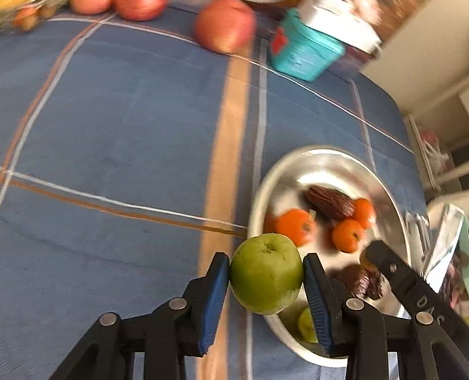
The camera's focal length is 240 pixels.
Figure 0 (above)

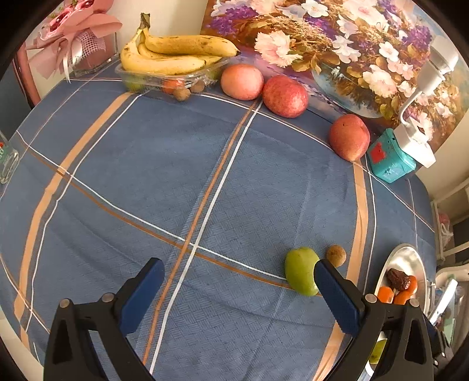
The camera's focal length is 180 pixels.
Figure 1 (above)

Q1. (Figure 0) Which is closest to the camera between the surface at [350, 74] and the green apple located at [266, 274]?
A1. the green apple located at [266, 274]

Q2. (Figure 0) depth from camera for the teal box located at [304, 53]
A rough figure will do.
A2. approximately 0.27 metres

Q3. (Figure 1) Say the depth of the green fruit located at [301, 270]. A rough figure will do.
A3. approximately 0.16 metres

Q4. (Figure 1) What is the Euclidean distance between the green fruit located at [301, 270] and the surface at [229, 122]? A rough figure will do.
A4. approximately 0.21 metres

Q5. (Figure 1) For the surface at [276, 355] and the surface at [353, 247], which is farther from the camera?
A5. the surface at [353, 247]

